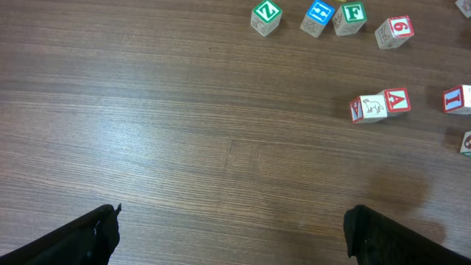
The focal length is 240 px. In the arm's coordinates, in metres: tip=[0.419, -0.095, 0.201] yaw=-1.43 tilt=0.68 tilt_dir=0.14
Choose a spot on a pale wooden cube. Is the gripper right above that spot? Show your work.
Pale wooden cube: at (369, 111)
Where the gripper would land: (234, 196)
Error right in the image ≈ 0.162 m
Error up in the image ≈ 0.102 m
Image right, in the arm's axes = (cos(yaw), sin(yaw)) = (cos(-1.43), sin(-1.43)) = (0.140, -0.990)
Image up, in the arm's axes = (-sin(yaw), cos(yaw)) = (0.990, 0.140)
Move = error right × image right + error up × image up = 0.162 × (0.140, -0.990) + 0.102 × (0.990, 0.140) = (0.124, -0.146) m
New position = tip + move = (0.419, -0.095) + (0.124, -0.146) = (0.543, -0.241) m
Length of the move = √(0.124² + (-0.146)²) = 0.192 m
Lined up (within 0.02 m)? 0.192 ≥ 0.02, so no
